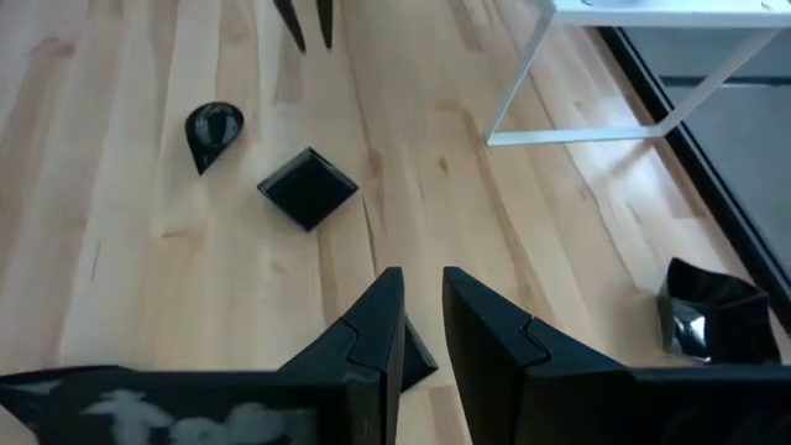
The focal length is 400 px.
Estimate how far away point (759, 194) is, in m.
1.569
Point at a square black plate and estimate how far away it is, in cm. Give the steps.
Position in the image: (309, 187)
Endpoints: (283, 211), (331, 163)
Size in the image = √((331 − 283)² + (211 − 163)²) = 68 px
Actual size ≈ 6.0 cm
Depth = focal length × actual size ÷ size in the image = 400 × 6.0 ÷ 68 = 35.3 cm
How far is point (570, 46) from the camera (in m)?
0.519
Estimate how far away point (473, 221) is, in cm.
36.7
